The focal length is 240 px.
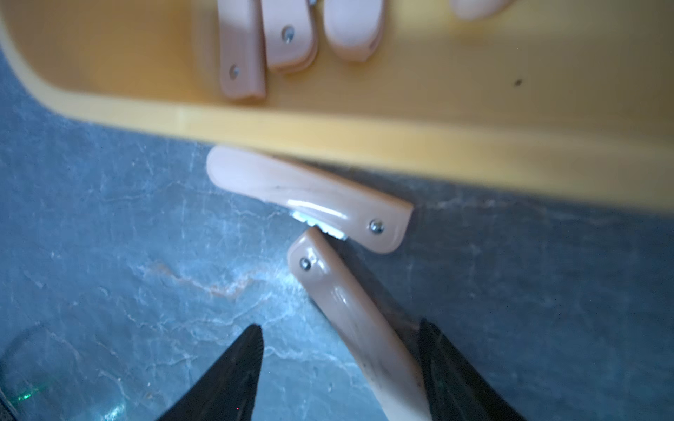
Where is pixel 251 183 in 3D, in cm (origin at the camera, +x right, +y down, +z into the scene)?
(-3.9, -1.0, 10.8)

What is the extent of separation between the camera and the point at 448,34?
82 mm

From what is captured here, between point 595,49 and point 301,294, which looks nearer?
point 595,49

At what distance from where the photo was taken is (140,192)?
5.85 inches

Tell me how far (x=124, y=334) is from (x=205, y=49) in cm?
18.5

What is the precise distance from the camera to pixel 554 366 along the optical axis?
82 mm

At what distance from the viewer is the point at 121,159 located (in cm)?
15.2

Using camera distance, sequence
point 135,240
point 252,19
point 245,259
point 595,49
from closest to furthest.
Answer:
1. point 595,49
2. point 252,19
3. point 245,259
4. point 135,240

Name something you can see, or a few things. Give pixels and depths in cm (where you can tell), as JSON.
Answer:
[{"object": "peach knife", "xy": [328, 284], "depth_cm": 10.3}, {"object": "yellow box", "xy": [365, 135]}]

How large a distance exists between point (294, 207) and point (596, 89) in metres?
0.107

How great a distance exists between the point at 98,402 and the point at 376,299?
0.244 meters

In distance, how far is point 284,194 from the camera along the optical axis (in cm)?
10.3

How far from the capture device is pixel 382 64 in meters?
0.090

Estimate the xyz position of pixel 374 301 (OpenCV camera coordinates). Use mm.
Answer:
(16, 39, 102)

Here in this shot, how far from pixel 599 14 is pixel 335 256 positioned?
0.113 m

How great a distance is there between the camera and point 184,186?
0.135m

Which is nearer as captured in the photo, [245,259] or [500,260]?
[500,260]

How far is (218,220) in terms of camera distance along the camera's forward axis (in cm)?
12.8
